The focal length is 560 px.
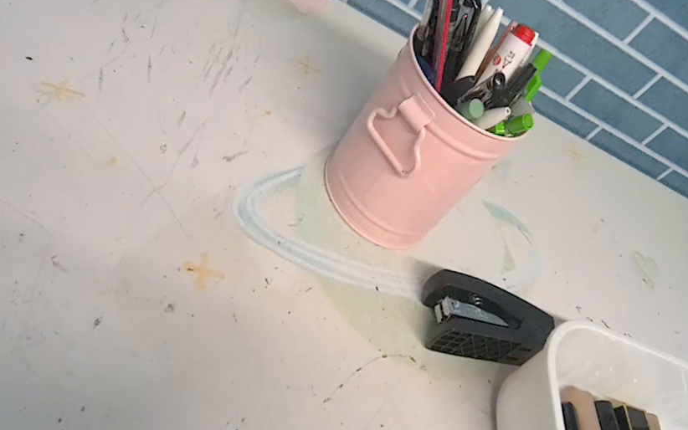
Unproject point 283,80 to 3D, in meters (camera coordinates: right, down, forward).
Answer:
(-0.048, -0.097, 0.445)

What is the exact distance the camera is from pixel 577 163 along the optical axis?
611 mm

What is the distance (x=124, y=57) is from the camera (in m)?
0.38

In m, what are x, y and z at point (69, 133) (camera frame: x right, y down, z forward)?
(-0.158, -0.043, 0.325)

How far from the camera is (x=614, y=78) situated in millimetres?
636

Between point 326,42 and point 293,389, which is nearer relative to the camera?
point 293,389

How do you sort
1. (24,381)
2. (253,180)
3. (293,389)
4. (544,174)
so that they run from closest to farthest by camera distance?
(24,381), (293,389), (253,180), (544,174)

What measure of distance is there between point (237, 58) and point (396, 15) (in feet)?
0.77

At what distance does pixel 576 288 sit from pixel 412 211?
0.20m

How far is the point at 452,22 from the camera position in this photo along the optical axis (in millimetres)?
339

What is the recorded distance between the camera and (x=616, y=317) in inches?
19.43

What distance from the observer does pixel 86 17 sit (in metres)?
0.38

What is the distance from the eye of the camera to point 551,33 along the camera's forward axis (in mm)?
605

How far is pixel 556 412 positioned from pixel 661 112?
0.50 metres

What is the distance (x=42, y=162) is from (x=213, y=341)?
5.15 inches

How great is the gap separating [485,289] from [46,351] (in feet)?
0.88

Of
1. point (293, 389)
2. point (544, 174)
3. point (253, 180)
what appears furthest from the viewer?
point (544, 174)

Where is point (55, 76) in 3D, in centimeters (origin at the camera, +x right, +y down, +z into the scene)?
(-17.5, -7.8, 34.3)

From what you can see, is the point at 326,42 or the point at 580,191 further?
the point at 580,191

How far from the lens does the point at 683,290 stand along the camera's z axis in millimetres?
580

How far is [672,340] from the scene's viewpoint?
1.706ft

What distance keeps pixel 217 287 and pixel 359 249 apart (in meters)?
0.11
